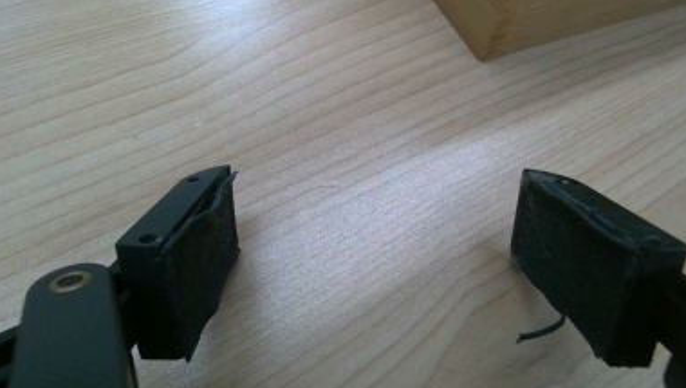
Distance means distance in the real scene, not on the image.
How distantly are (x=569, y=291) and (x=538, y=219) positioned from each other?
1.5 cm

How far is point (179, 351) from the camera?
0.220 feet

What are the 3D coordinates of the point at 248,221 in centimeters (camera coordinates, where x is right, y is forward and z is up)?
(-2.6, 10.8, -0.7)

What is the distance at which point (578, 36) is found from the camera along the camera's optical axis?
145 mm

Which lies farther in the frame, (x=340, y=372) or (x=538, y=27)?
(x=538, y=27)

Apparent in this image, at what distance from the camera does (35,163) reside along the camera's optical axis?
0.369 ft

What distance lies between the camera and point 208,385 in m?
0.09

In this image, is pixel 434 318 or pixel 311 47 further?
pixel 311 47

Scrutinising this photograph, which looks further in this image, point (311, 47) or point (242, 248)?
point (311, 47)

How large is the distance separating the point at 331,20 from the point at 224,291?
103mm

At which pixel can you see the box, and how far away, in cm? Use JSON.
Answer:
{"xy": [551, 6], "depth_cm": 12.7}

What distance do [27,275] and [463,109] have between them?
13.3 centimetres

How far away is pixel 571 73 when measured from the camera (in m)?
0.14

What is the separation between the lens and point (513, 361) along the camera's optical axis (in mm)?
96

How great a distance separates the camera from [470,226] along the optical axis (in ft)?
0.36

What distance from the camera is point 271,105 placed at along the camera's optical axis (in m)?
0.13

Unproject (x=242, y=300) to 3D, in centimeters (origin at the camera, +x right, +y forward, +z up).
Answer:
(-2.5, 9.9, -2.7)
